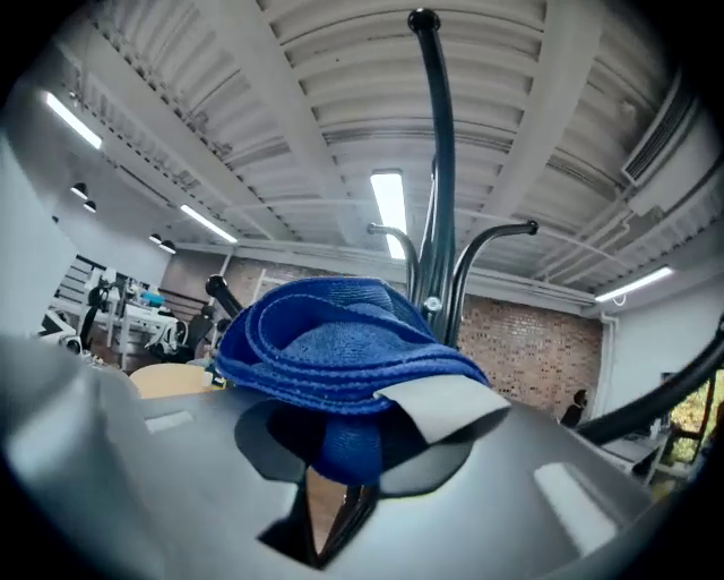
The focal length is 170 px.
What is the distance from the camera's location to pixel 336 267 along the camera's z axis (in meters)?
2.80

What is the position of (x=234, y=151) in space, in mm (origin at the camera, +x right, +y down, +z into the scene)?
(-1386, -1467, 1305)

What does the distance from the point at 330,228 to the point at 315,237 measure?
1.846 feet

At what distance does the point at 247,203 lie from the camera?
2.00 metres

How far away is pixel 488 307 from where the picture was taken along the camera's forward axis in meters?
2.10

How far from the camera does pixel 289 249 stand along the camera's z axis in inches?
114.79

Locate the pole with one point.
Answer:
[440,171]

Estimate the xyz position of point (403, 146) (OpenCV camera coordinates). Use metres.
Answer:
(0.316, -1.075, 1.086)

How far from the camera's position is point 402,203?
1.02 metres

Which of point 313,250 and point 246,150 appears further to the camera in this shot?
point 313,250

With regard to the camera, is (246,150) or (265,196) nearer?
(246,150)

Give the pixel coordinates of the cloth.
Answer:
(339, 346)

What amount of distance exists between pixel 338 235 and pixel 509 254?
254.5 centimetres

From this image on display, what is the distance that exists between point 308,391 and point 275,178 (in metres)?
2.33

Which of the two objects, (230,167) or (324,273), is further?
(324,273)

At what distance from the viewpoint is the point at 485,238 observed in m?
0.16

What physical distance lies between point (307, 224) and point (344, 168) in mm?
1412

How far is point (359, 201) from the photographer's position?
1.37 meters

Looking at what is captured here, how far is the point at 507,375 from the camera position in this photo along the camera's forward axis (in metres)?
1.75
